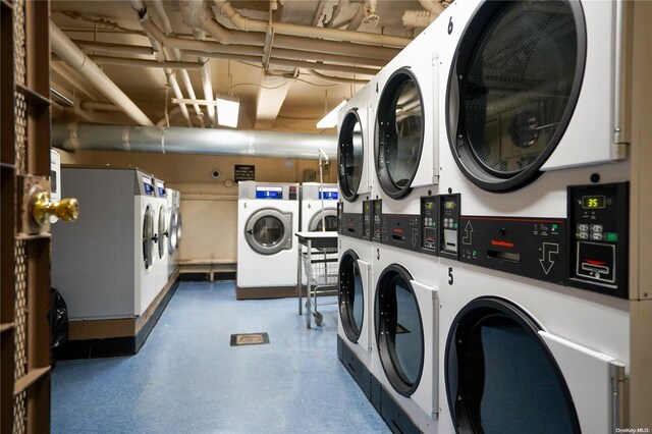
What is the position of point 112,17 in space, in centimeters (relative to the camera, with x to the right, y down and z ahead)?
(-178, -166, 306)

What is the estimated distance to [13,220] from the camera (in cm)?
75

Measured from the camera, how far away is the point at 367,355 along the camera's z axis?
2330mm

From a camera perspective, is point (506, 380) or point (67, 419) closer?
point (506, 380)

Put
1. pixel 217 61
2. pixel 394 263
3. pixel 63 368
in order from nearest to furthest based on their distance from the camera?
pixel 394 263 → pixel 63 368 → pixel 217 61

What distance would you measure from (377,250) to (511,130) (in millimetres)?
1090

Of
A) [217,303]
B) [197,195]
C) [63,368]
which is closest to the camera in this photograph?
[63,368]

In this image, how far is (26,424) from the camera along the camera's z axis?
843 millimetres

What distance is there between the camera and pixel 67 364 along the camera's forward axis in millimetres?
2814

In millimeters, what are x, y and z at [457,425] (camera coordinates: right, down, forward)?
(489, 771, 1363)

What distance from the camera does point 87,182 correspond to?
283cm

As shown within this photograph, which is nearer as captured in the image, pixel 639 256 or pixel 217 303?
pixel 639 256

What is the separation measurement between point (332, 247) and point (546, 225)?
2.65m

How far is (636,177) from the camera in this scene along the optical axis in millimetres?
788

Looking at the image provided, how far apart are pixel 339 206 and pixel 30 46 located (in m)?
2.23

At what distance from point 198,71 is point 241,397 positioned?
11.6 ft

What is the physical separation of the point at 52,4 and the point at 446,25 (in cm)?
309

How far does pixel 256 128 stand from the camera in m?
5.95

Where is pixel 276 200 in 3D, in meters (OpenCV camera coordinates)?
(-0.66, -0.23, 4.94)

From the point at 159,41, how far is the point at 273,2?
907 mm

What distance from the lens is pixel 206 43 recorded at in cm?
273

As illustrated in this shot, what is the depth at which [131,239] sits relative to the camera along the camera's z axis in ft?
9.48

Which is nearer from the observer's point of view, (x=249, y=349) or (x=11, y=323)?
(x=11, y=323)
